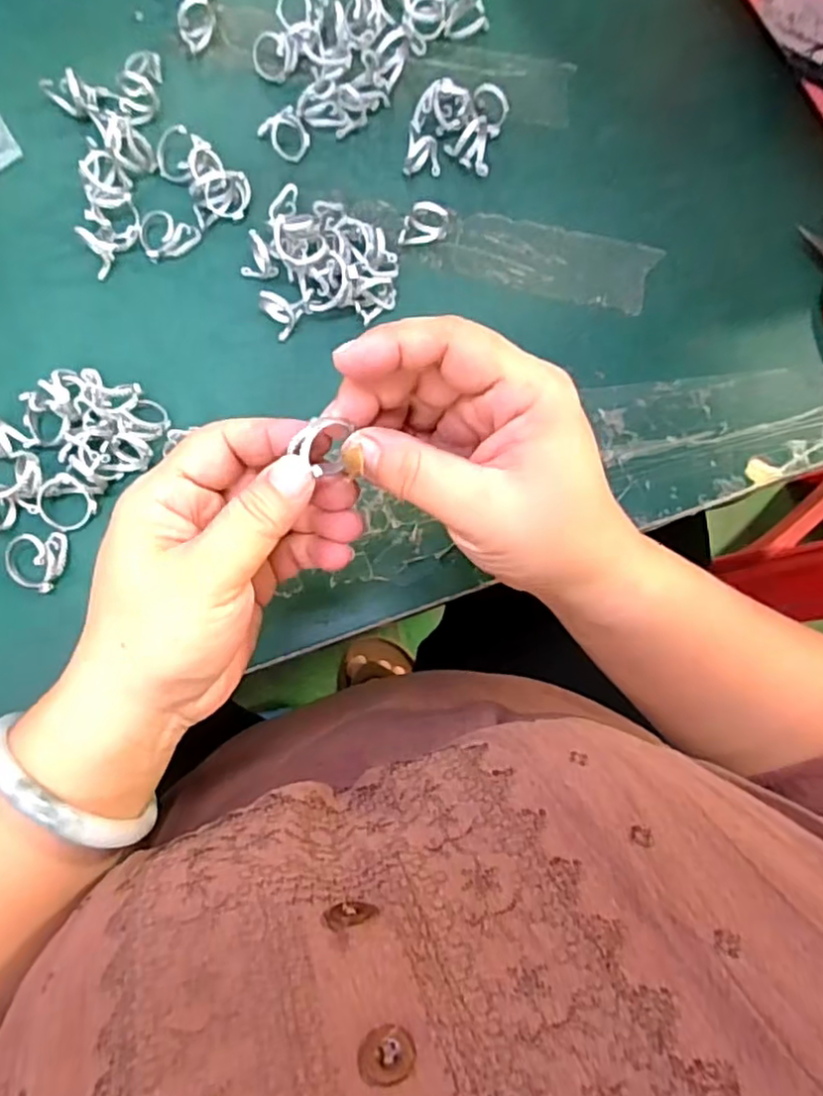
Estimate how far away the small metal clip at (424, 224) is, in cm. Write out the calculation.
Opposite edges: (402, 224), (449, 224)
True size ≈ 2.6 cm
Size in the image = 449 - 402 = 47 px
Focal length ≈ 660 px
Depth = focal length · true size / size in the image = 660 · 2.6 / 47 = 36.5 cm
